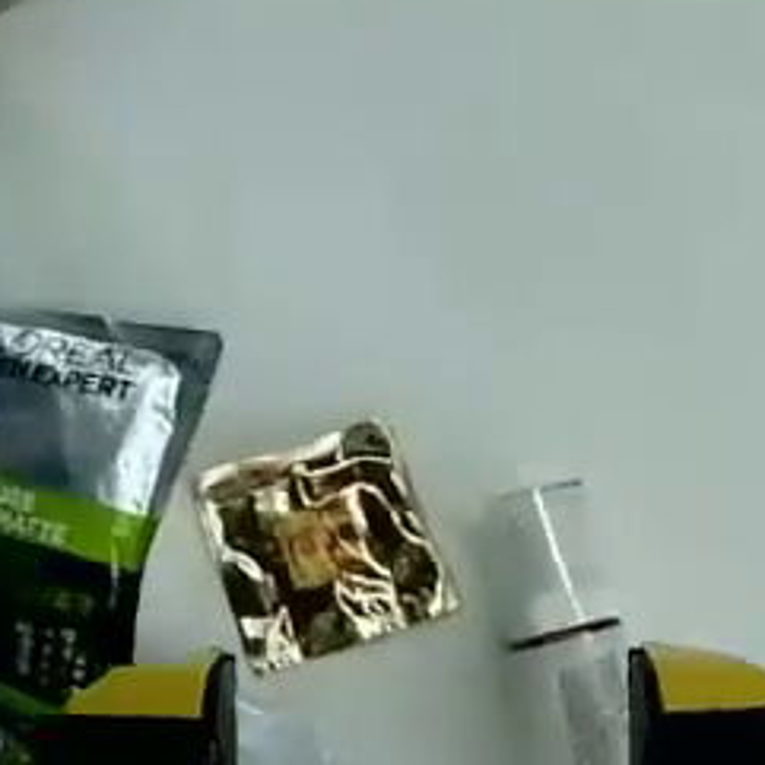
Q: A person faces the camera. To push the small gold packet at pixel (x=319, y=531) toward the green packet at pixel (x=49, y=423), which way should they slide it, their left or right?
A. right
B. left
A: A
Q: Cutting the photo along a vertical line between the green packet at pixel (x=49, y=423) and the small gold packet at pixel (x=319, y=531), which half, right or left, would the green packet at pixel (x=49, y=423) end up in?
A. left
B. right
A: A
